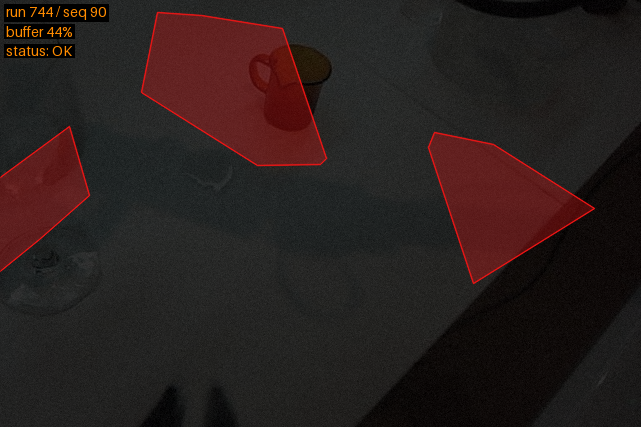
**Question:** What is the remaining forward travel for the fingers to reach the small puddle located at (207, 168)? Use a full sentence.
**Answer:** The forward distance from the fingertips along the gripper's pointing direction to the small puddle located at (207, 168) is 38.3 centimeters.

